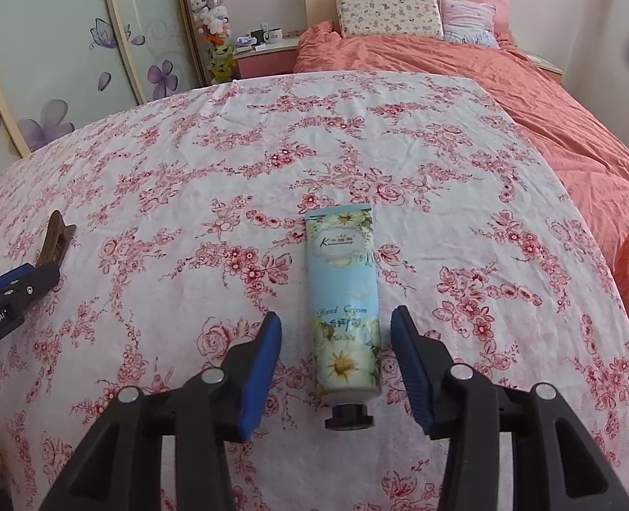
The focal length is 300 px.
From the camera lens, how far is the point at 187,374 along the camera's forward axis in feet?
0.392

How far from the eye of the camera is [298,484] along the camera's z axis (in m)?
0.088

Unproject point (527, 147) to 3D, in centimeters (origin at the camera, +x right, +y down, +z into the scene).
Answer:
(19.1, -9.7, 20.2)

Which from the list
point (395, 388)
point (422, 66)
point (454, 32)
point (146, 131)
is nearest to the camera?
point (395, 388)

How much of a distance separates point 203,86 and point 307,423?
2499 millimetres

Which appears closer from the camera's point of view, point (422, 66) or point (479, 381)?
point (479, 381)

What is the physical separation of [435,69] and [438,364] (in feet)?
4.363

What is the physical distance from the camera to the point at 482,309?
123 mm

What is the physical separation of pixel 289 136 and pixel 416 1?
195.0cm

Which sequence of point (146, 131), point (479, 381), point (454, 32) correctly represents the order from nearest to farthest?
point (479, 381)
point (146, 131)
point (454, 32)

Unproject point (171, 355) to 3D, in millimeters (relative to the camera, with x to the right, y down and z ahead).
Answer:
(-70, 48, 126)

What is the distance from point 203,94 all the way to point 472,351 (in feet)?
1.305

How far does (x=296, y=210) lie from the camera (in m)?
0.175

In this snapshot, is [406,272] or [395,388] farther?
[406,272]

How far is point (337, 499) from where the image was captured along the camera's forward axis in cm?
8.3

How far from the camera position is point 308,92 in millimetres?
286

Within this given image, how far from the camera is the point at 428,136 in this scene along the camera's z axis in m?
0.215

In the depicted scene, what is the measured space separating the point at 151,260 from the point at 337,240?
0.116 meters

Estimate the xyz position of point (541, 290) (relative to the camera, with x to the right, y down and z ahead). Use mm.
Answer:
(120, 20, 123)

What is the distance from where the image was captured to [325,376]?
0.100 metres

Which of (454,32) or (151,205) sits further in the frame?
(454,32)

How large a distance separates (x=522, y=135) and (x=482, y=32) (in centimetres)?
198.5

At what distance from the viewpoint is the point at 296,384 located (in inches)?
4.49
